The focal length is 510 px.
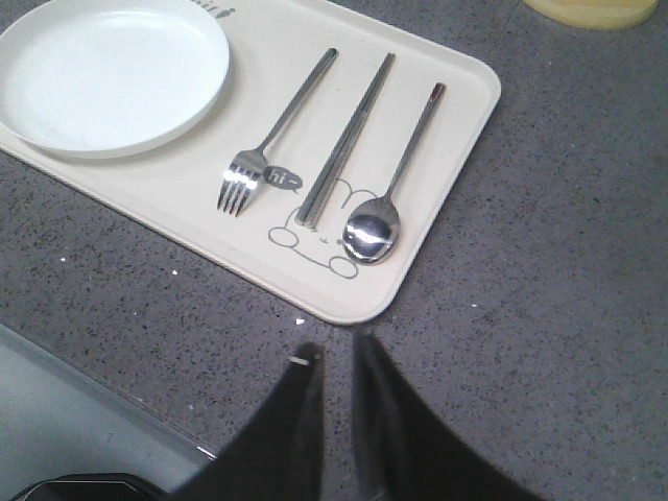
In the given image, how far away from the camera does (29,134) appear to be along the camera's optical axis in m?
0.381

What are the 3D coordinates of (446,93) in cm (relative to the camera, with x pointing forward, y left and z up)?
(42.6, -9.5, 12.0)

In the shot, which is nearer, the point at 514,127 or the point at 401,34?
the point at 514,127

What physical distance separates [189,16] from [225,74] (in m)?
0.088

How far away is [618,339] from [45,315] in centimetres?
35.5

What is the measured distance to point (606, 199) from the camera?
0.380 m

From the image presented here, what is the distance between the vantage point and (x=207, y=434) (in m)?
0.286

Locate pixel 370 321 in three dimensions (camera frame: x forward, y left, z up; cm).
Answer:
(32.3, -2.5, -5.3)

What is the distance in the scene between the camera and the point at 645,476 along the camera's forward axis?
0.934ft

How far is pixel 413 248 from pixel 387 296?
0.132 feet

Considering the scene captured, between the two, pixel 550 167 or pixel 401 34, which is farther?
pixel 401 34

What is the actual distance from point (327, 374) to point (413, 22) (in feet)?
1.098

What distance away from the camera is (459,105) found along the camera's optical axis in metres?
0.419

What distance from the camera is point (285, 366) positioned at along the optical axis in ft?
0.323

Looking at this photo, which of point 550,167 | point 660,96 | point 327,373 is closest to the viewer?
point 327,373

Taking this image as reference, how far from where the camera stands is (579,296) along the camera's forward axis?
1.111ft

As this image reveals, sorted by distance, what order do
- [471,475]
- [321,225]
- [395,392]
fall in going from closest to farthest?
[471,475]
[395,392]
[321,225]

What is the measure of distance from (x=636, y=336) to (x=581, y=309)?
0.115ft

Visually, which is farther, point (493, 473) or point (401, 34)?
point (401, 34)

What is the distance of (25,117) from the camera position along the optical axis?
39.1 cm

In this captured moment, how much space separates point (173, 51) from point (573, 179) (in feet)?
1.107

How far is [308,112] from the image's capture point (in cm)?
41.0

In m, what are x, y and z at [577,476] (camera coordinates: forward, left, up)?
(0.284, -0.135, -0.130)
